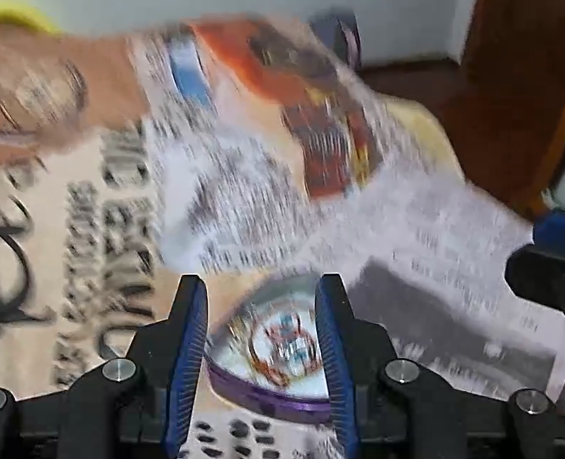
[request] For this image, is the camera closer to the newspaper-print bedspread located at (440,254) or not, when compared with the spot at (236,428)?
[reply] No.
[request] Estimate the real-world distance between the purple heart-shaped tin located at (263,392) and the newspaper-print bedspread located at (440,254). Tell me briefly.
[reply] Best guess: 19.8 cm.
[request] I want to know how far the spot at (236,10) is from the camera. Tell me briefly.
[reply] That's 142.0 cm.
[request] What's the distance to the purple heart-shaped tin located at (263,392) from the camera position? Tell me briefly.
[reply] 23.1 cm.
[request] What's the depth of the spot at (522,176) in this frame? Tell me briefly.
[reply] About 155.5 cm.
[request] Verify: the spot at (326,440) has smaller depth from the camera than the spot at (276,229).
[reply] Yes.
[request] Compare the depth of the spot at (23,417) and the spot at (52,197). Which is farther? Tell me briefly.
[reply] My answer is the spot at (52,197).
